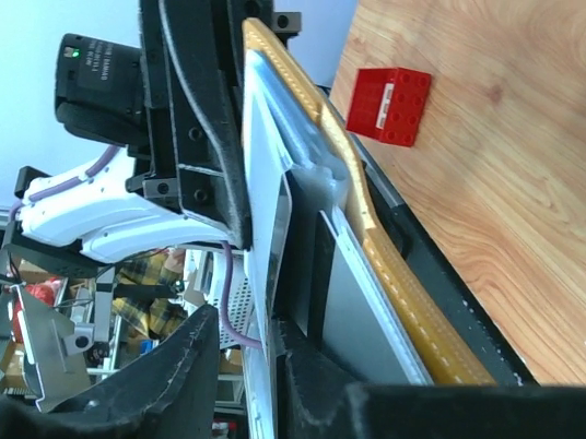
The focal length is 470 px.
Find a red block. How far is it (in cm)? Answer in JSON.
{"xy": [390, 105], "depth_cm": 40.4}
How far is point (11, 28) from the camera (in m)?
0.61
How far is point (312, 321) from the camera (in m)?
0.12
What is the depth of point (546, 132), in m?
0.28
